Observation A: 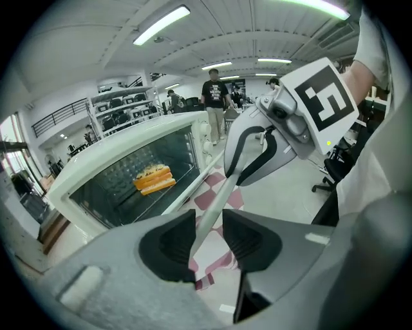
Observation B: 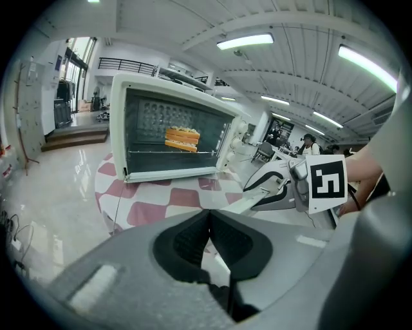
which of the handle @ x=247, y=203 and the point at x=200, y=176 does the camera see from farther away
The point at x=200, y=176.

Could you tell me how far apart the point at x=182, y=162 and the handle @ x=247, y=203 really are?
230 mm.

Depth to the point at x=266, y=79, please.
2417 mm.

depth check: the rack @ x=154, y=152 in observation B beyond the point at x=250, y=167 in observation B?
No.

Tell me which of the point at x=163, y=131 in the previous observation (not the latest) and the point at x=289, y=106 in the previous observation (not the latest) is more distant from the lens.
The point at x=163, y=131 in the previous observation (not the latest).

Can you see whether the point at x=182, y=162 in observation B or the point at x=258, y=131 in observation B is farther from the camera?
The point at x=258, y=131 in observation B.

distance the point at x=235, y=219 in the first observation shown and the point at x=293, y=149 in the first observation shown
118 mm.

